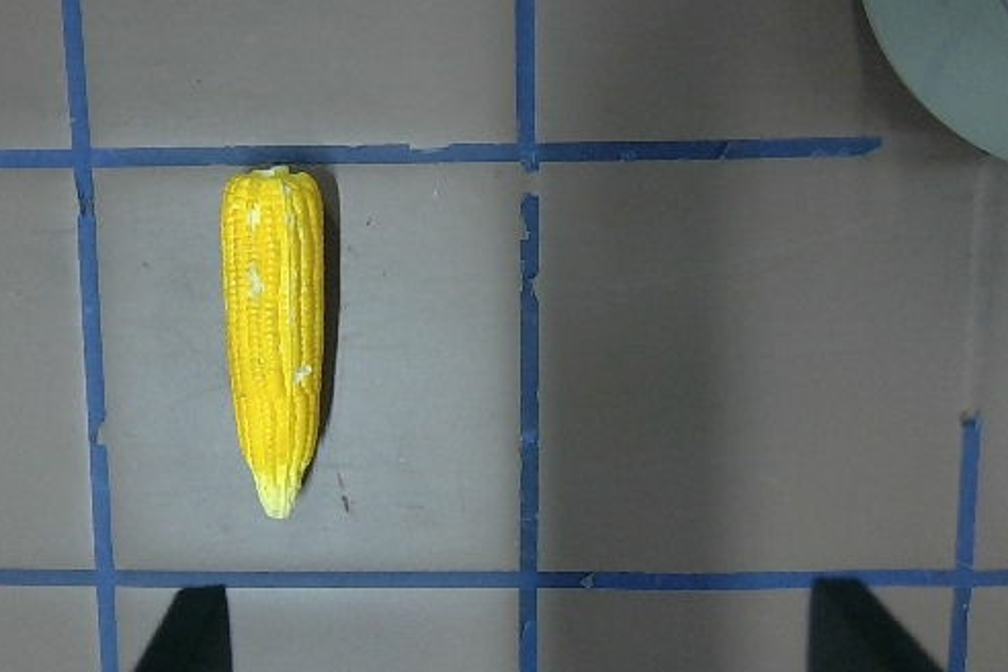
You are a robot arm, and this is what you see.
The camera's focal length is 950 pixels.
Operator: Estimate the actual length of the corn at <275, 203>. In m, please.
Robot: Roughly 0.184 meters at its longest.
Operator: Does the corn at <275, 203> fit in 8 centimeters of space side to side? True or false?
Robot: True.
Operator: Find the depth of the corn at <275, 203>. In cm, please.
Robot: It's 46.2 centimeters away.
